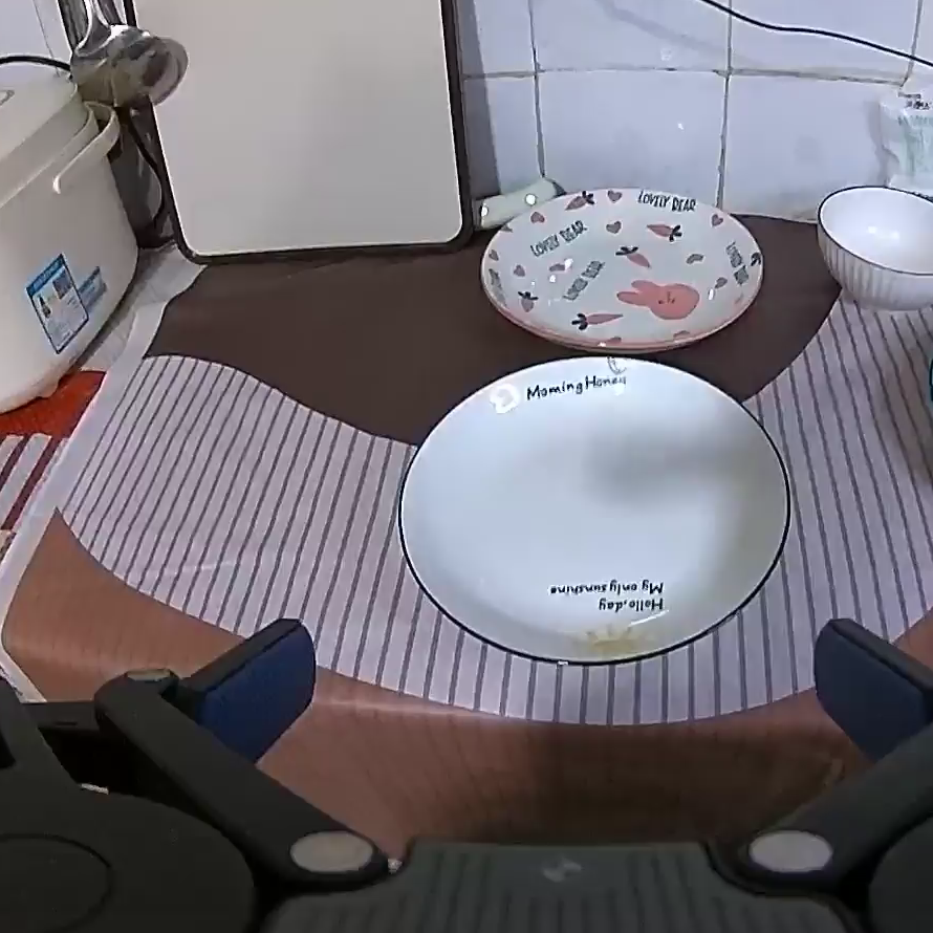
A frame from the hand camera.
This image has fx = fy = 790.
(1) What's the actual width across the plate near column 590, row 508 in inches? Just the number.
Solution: 8.6
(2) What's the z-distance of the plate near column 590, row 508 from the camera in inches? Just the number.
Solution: 17.9
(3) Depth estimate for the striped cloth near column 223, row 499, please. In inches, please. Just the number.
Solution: 19.0
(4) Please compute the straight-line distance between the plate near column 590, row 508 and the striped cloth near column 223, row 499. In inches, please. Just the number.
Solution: 9.4
